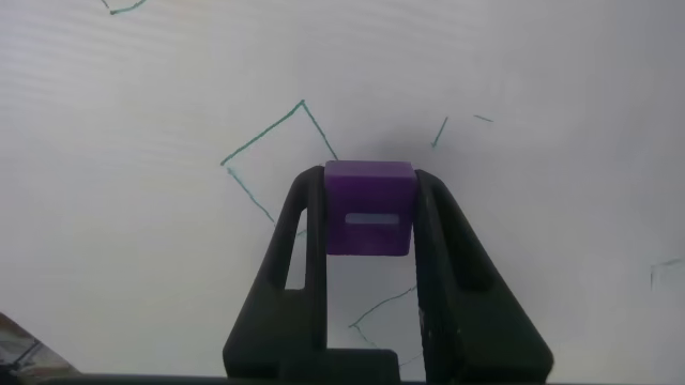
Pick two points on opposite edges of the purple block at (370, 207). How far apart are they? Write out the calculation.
True span ~ 3.3 cm
Opposite edges: (370, 162), (370, 255)
Span in pixels = 255 - 162 = 93 px
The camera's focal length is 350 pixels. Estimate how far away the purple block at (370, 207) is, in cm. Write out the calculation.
Depth = focal length * true span / span in pixels = 350 * 3.3 / 93 = 12.4 cm
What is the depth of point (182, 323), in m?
0.194
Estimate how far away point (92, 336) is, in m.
0.196
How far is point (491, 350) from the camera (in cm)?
6.6
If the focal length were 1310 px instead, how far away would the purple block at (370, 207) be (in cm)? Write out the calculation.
Depth = focal length * true span / span in pixels = 1310 * 3.3 / 93 = 46.5 cm
